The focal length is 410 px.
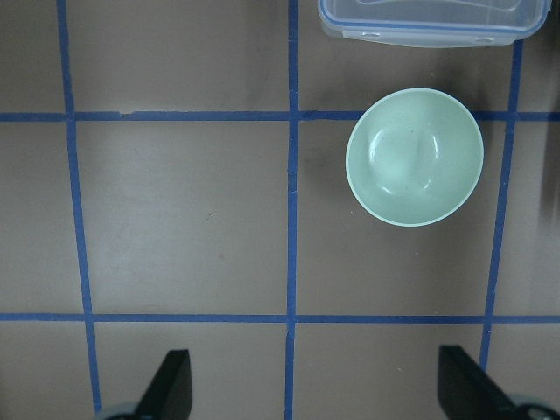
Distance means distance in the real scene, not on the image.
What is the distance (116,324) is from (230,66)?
0.33 metres

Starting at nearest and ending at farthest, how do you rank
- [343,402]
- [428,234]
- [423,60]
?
1. [423,60]
2. [428,234]
3. [343,402]

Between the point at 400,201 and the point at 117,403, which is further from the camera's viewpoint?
the point at 117,403

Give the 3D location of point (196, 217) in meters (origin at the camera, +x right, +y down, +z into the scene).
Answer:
(-0.098, 0.009, 0.469)

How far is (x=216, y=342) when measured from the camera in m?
0.50

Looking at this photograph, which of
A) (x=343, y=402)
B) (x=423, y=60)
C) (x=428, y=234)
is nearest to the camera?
(x=423, y=60)

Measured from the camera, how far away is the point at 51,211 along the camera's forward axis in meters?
0.47

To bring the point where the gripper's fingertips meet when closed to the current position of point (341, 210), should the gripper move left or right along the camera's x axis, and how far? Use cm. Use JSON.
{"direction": "right", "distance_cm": 5.7}

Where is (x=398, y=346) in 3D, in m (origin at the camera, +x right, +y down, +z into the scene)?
(0.143, 0.167, 0.499)

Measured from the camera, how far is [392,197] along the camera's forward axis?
45.1cm

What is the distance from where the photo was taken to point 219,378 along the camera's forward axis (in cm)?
50.9

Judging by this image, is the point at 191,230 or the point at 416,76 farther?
the point at 191,230

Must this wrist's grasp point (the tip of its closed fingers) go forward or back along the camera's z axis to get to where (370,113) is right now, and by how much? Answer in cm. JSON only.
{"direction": "forward", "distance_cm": 23.9}

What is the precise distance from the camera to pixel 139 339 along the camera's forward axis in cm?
50.0

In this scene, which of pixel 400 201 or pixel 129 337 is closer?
pixel 400 201

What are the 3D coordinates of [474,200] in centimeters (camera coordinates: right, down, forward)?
(21.9, -1.1, 46.3)

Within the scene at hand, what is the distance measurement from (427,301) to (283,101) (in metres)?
0.29

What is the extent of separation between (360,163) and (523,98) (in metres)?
0.19

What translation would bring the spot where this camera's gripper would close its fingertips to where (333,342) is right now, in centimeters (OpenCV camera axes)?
(5.2, 10.5, 33.8)

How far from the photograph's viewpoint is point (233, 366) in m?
0.51

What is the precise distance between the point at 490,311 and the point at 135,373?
0.44 metres

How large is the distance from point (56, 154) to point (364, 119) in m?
0.34

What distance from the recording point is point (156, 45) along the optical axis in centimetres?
43.2

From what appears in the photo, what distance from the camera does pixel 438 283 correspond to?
48.3cm

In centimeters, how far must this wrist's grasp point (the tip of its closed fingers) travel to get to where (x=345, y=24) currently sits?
29.6

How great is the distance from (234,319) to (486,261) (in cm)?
30.8

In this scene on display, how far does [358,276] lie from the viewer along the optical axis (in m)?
0.48
